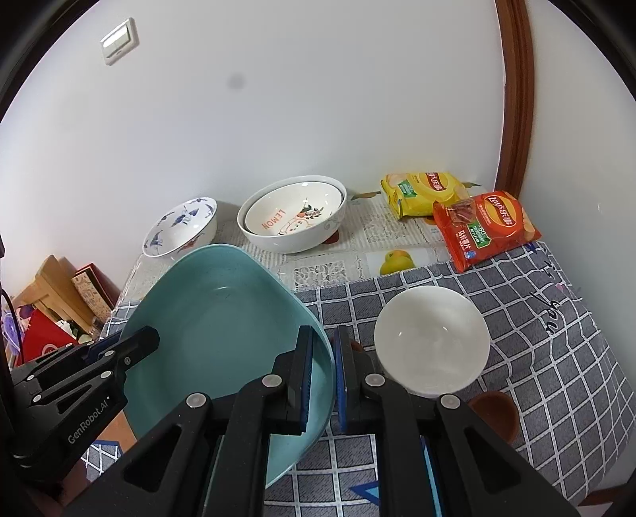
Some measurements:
### Give me the range from the camera to the plain white bowl near (431, 338).
251 millimetres

### Which one's nearer, pixel (271, 122) or the brown dish near (495, 414)?
The brown dish near (495, 414)

### Depth check: is pixel (362, 407) in front of pixel (181, 445) from the camera's point of view?
No

